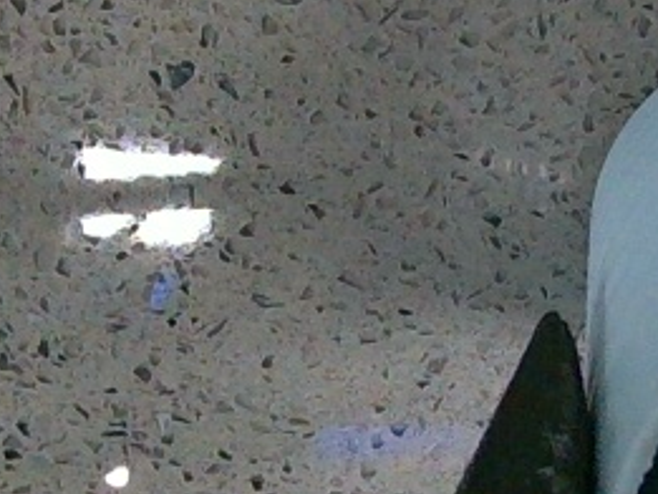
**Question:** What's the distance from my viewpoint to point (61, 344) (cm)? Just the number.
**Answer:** 15.5

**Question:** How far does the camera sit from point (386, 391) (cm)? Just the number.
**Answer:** 15.8

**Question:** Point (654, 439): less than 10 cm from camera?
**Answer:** yes

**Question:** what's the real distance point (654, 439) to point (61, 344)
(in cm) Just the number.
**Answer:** 10.4

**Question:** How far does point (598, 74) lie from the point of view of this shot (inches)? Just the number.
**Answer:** 5.7

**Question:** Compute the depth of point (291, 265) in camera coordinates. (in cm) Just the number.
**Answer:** 15.2

